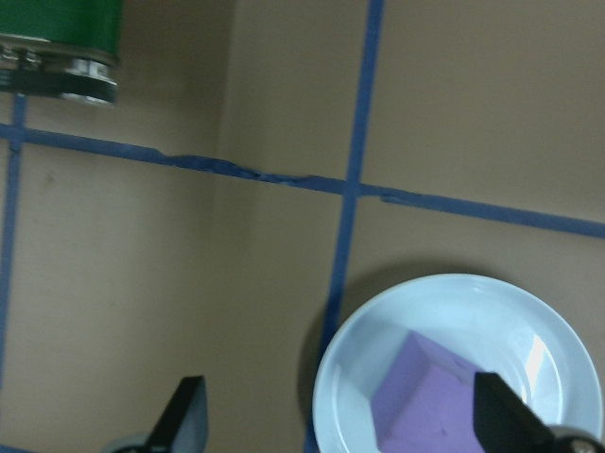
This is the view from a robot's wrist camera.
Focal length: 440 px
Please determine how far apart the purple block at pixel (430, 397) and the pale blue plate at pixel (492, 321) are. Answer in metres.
0.07
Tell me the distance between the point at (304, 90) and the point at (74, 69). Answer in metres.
0.14
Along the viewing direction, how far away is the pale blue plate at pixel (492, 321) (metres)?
0.30
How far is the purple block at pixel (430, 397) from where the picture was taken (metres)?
0.27
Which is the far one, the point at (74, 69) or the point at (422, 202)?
point at (422, 202)
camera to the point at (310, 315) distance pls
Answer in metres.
0.31
